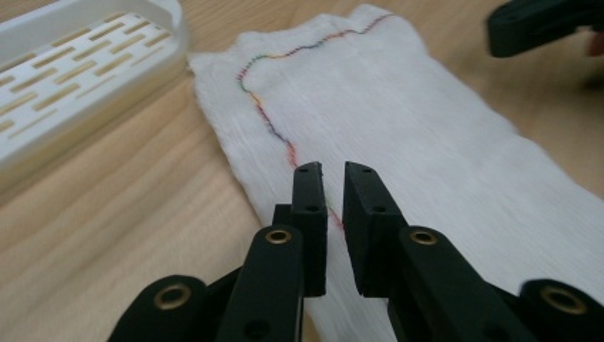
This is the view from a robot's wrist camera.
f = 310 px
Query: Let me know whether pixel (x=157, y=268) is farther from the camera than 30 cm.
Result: no
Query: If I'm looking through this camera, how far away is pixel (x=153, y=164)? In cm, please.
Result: Pixel (x=153, y=164) sits about 14.6 cm away.
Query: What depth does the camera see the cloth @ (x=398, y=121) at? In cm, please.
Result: It's about 16.1 cm away.
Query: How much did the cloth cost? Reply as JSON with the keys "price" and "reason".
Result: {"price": null, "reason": "The photo doesn't show what the cloth cost, so I can't tell."}
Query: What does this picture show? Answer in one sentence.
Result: A black gripper points toward a white cloth with a multicoloured line of stitching on a wooden surface, with part of a white slotted tray at the left.
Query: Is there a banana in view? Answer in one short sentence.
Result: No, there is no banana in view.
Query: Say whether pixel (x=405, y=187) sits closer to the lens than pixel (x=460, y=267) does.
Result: no
